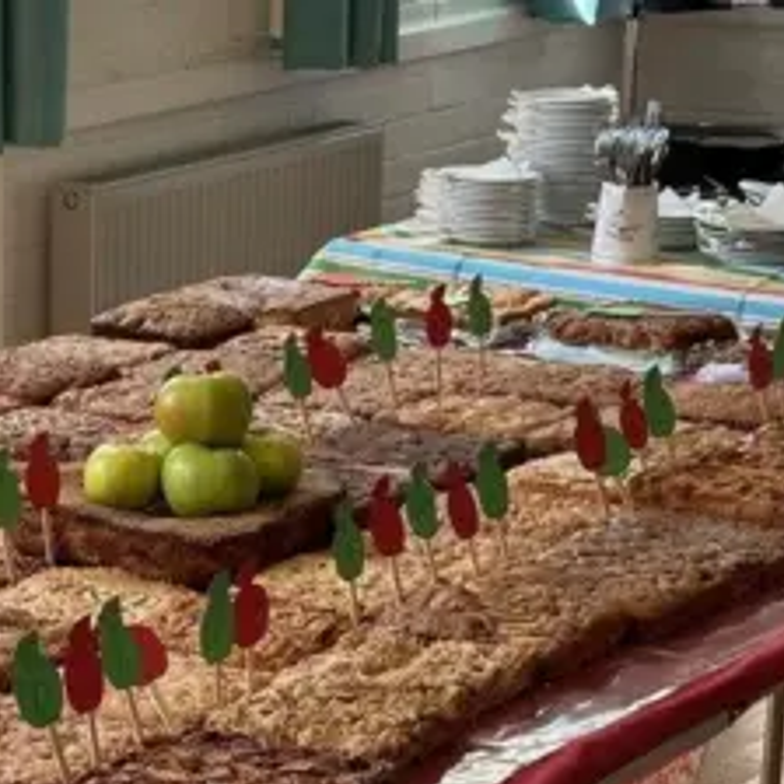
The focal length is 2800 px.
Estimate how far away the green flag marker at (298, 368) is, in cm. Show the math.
Edge pixels: (291, 334), (299, 400)
Real span across the line of sight ≈ 7.5 cm
Apparent span = sqrt((299 - 291)^2 + (400 - 334)^2) = 66 px
Distance from the camera = focal length * real span / apparent span = 2800 * 7.5 / 66 = 318.2 cm
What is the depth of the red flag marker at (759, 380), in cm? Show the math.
Edge pixels: (757, 327), (764, 421)
Real span across the line of sight ≈ 10.9 cm
Apparent span = sqrt((764 - 757)^2 + (421 - 327)^2) = 94 px
Distance from the camera = focal length * real span / apparent span = 2800 * 10.9 / 94 = 324.7 cm
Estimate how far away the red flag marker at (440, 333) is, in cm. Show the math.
Edge pixels: (440, 283), (440, 398)
Real span across the line of sight ≈ 14.1 cm
Apparent span = 398 - 283 = 115 px
Distance from the camera = focal length * real span / apparent span = 2800 * 14.1 / 115 = 343.3 cm
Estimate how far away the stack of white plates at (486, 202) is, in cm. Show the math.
Edge pixels: (417, 201), (539, 201)
Real span across the line of sight ≈ 18.6 cm
Apparent span = 539 - 417 = 122 px
Distance from the camera = focal length * real span / apparent span = 2800 * 18.6 / 122 = 426.9 cm
